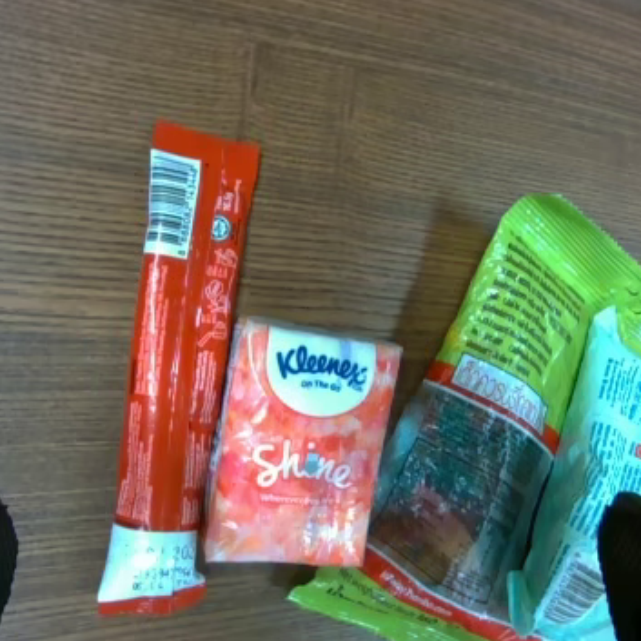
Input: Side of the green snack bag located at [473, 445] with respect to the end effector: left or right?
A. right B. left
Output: A.
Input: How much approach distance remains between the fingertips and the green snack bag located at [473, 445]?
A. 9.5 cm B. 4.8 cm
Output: A.
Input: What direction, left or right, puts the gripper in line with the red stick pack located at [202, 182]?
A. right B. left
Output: B.
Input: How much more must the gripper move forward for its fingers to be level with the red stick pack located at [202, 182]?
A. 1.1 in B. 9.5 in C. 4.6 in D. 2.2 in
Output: C.
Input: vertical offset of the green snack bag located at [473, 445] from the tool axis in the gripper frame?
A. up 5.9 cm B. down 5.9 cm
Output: B.
